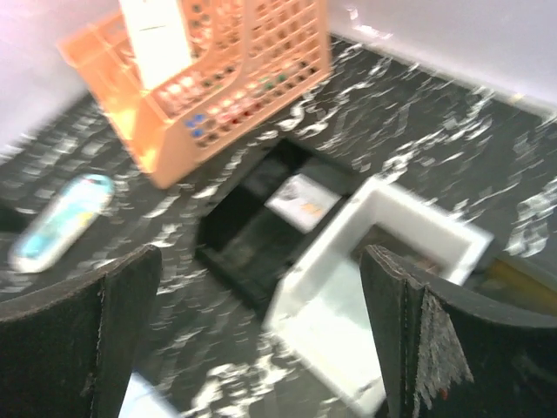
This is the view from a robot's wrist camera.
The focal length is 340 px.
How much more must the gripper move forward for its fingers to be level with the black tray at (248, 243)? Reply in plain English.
Depth-wise, along the approach, the black tray at (248, 243) lies in front of the fingers by 15.6 cm.
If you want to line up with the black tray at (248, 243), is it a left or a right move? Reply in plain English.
Measured against the claw, the black tray at (248, 243) lies left.
